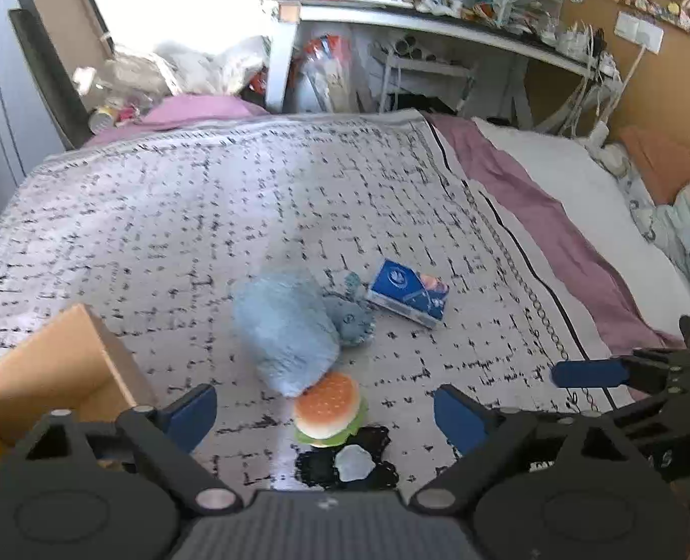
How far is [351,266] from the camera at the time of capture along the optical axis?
1.288 ft

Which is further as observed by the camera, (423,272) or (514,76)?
(514,76)

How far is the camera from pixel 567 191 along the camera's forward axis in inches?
24.13

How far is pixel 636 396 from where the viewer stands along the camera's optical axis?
12.20 inches

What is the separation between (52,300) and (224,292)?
21.1 centimetres

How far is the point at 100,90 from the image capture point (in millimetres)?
640

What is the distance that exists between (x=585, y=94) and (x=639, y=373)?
0.977 meters

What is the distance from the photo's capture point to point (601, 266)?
1.370 ft

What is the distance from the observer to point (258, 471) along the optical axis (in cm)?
24.3

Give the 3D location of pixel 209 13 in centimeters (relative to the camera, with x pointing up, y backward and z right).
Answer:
(76.9, -82.1, -37.1)

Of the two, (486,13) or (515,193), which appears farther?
(486,13)

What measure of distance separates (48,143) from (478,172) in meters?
1.289

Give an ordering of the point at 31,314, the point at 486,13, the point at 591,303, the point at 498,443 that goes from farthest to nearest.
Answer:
the point at 486,13 → the point at 591,303 → the point at 31,314 → the point at 498,443

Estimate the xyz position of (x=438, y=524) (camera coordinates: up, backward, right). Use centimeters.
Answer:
(-4.0, -5.1, 1.6)

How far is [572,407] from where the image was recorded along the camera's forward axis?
0.992 feet

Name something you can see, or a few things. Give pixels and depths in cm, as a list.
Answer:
- fluffy blue plush (285, 334): 24.9 cm
- cluttered white desk (410, 23): 61.4 cm
- soft burger toy (328, 409): 25.0 cm
- blue tissue pack (408, 293): 34.3 cm
- small blue knitted toy (350, 316): 32.3 cm
- open cardboard box (52, 377): 21.9 cm

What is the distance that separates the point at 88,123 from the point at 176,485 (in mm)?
908

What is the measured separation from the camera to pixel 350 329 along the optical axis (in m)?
0.317
